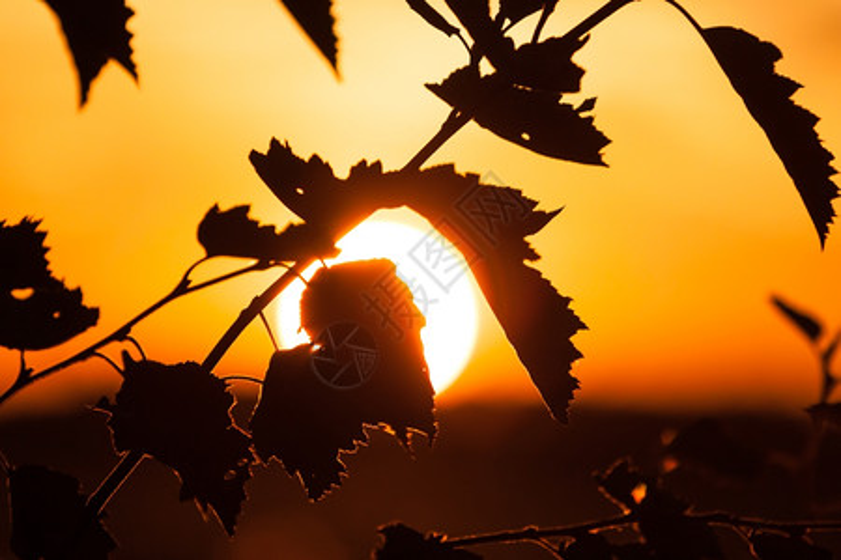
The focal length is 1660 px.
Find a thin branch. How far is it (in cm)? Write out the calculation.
Location: (539, 532)
Endpoints: (445, 542), (634, 519)
Apparent size = √((634 − 445)² + (542 − 519)²) = 190 px
Physical size ≈ 3.5 cm
Depth = focal length × physical size ÷ apparent size = 1660 × 3.5 ÷ 190 = 30.6 cm
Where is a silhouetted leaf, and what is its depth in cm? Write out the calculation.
Location: (464, 230)
Endpoints: (273, 140), (576, 331)
Apparent size = √((576 − 273)² + (331 − 140)²) = 358 px
Physical size ≈ 6.3 cm
Depth = focal length × physical size ÷ apparent size = 1660 × 6.3 ÷ 358 = 29.2 cm
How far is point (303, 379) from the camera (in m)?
0.29
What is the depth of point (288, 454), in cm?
29.1
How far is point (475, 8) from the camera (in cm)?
28.7
